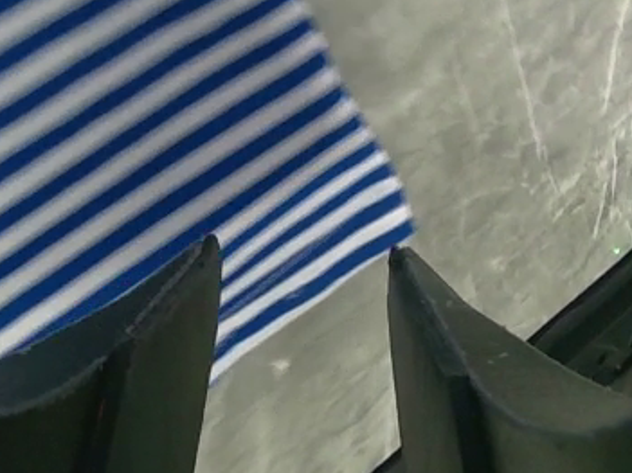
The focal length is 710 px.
Operator: Next, the distance between the spot at x=391, y=128 and the spot at x=296, y=331. [inches]
Robot: 2.6
Operator: What's the z-distance of the spot at x=487, y=162 from the camera in inches?
Robot: 9.0
Operator: The spot at x=168, y=288 is how far from the camera in inches?
Robot: 4.5
Operator: Farther one, the spot at x=508, y=177 or the spot at x=346, y=92?
Robot: spot at x=508, y=177
Operator: How far is the spot at x=391, y=128 from where the picture was taken in inches?
Robot: 7.9
